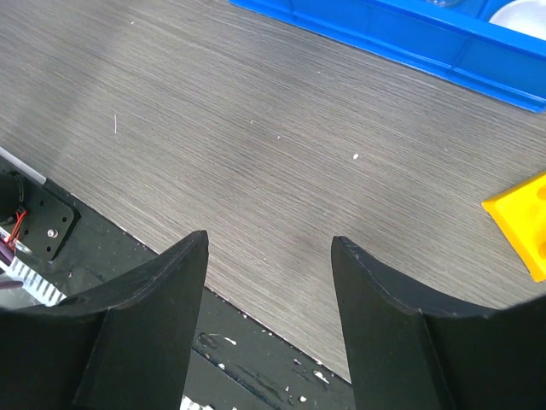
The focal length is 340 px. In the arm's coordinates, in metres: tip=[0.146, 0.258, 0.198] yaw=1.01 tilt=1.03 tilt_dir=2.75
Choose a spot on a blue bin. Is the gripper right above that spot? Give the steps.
Blue bin: at (454, 44)
Going straight down, the gripper lands at: (320, 247)
Offset right in the image ≈ 0.116 m
Offset up in the image ≈ 0.160 m
Image right, in the arm's axes = (cos(yaw), sin(yaw)) = (cos(1.01), sin(1.01)) = (0.532, 0.847)
Image up, in the arm's axes = (-sin(yaw), cos(yaw)) = (-0.847, 0.532)
Move = offset right × image right + offset up × image up = 0.116 × (0.532, 0.847) + 0.160 × (-0.847, 0.532) = (-0.074, 0.183) m
Target = tip + move = (0.146, 0.258) + (-0.074, 0.183) = (0.072, 0.441) m
Length of the move = √((-0.074)² + 0.183²) = 0.197 m
Lined up (within 0.02 m)? 0.197 ≥ 0.02, so no
